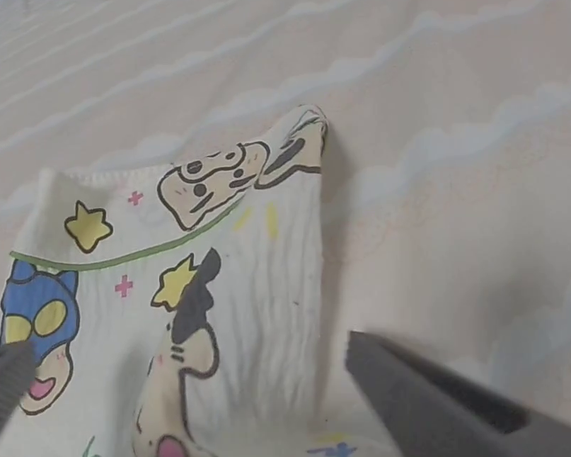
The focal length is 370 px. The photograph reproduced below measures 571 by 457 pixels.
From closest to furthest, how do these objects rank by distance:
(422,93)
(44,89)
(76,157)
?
(422,93) → (76,157) → (44,89)

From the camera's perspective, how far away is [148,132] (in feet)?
0.621

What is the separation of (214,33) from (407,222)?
19.8 centimetres

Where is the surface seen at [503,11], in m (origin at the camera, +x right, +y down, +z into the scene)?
(0.145, -0.125, 0.197)

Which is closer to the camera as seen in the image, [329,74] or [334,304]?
[334,304]

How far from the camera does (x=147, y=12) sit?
300 millimetres

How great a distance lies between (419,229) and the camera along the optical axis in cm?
13.1

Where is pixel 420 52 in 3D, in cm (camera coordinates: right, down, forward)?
(7.7, -9.0, 18.5)

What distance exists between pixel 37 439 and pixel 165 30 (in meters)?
0.290

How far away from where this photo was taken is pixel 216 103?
0.630ft

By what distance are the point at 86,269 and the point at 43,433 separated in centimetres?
6.2

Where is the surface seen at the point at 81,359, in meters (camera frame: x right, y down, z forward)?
(-0.067, 0.048, 0.112)

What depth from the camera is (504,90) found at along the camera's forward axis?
16.1 cm

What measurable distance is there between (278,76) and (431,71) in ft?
0.266

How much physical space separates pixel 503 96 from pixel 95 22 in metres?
0.386

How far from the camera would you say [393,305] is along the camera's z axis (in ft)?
0.389

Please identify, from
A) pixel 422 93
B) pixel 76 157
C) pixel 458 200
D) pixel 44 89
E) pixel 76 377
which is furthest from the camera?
pixel 44 89

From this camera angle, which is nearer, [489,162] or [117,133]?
[489,162]

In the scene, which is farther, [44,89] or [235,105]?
[44,89]

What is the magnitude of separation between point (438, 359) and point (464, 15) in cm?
19.6

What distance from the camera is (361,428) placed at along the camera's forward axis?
0.102 metres

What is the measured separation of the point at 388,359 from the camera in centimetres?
9.1

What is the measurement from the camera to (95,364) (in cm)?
11.2
